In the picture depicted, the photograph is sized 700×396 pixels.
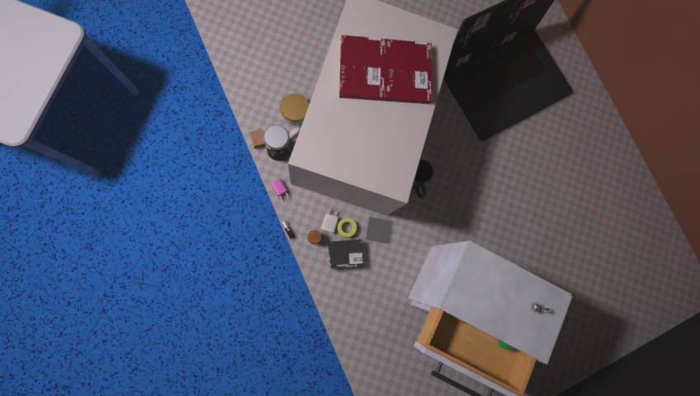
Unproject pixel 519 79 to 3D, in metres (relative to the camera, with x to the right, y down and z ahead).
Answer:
(0.528, -0.369, 1.235)

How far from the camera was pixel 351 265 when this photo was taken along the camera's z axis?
1061 millimetres

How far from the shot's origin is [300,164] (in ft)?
2.898

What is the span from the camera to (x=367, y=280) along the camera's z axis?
42.91 inches

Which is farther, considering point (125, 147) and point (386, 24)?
point (125, 147)

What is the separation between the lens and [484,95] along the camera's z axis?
1213 mm

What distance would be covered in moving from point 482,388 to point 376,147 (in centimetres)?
72.1

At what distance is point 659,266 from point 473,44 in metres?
0.876

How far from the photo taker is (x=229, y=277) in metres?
1.634

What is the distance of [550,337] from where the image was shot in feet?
2.843

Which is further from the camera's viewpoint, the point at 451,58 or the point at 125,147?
the point at 125,147

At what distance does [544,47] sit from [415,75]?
23.75 inches

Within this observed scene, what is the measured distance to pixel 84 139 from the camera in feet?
5.435

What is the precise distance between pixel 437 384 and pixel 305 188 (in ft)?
2.101

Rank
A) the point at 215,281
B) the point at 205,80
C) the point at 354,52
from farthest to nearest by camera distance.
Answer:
the point at 205,80 > the point at 215,281 > the point at 354,52

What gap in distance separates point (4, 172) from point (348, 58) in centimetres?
156.1

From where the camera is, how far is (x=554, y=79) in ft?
4.103

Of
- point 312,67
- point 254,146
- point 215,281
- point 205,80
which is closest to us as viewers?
point 254,146

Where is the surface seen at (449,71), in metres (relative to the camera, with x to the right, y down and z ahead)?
(0.304, -0.387, 1.212)

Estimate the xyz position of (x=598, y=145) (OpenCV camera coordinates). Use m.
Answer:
(0.780, -0.164, 1.244)

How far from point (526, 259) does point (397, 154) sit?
1.790 feet

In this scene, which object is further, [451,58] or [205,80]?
[205,80]

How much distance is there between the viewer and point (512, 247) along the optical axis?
1.155 m
